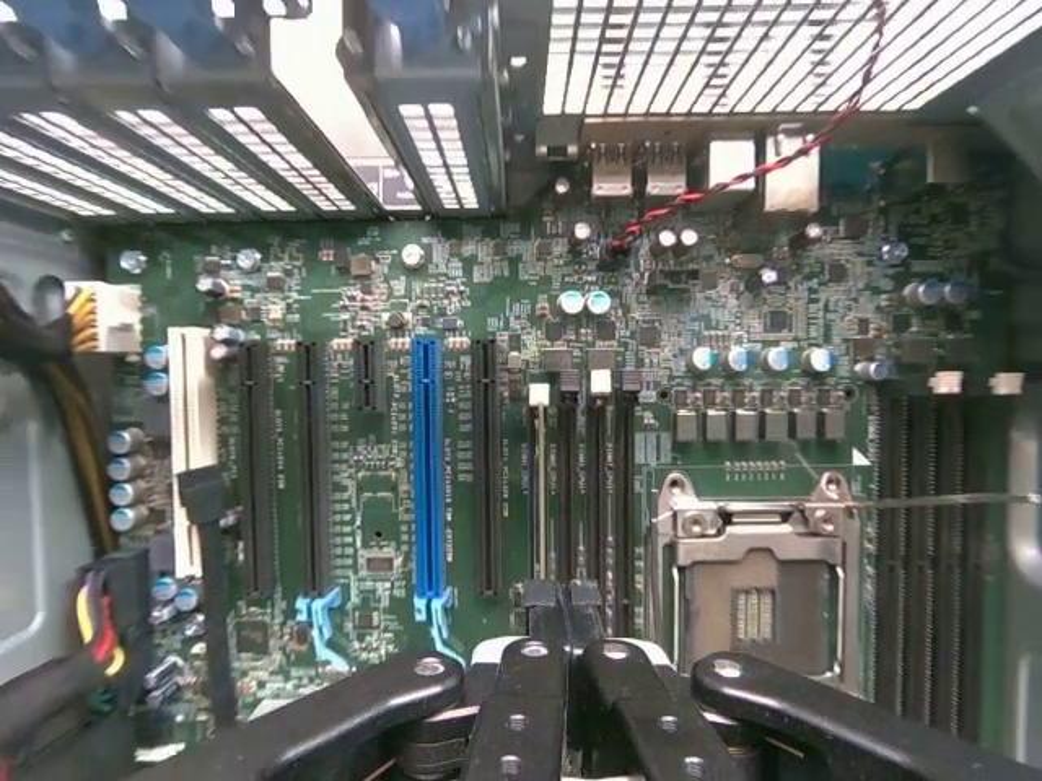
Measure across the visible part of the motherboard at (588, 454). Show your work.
Physical size ~ 29.7 cm
Opposite edges: (113, 488), (951, 429)
Apparent size = sqrt((951 - 113)**2 + (488 - 429)**2) = 840 px
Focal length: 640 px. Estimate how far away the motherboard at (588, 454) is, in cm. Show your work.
Depth = focal length * physical size / apparent size = 640 * 29.7 / 840 = 22.6 cm
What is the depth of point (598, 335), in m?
0.227
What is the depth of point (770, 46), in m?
0.150
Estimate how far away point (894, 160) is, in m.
0.216
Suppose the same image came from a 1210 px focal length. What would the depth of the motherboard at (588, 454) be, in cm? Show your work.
Depth = focal length * physical size / apparent size = 1210 * 29.7 / 840 = 42.8 cm
